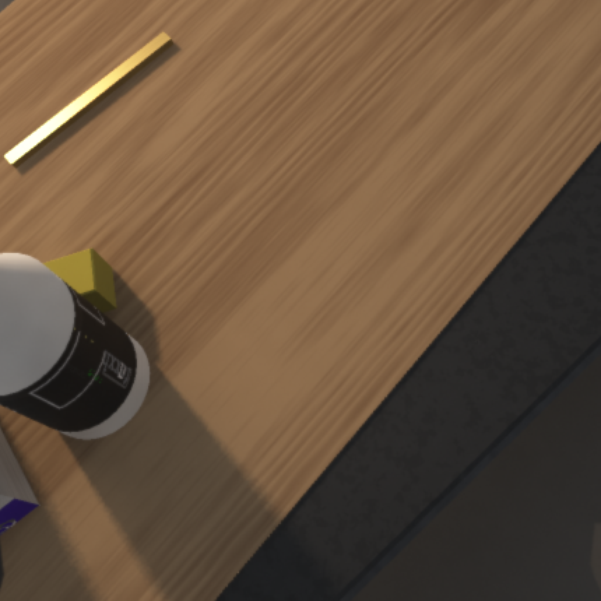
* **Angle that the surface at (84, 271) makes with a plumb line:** 89 degrees
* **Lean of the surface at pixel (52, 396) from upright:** 0 degrees
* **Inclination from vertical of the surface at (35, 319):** 29 degrees
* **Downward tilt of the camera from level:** 64 degrees
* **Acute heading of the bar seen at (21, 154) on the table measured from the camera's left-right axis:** 41 degrees
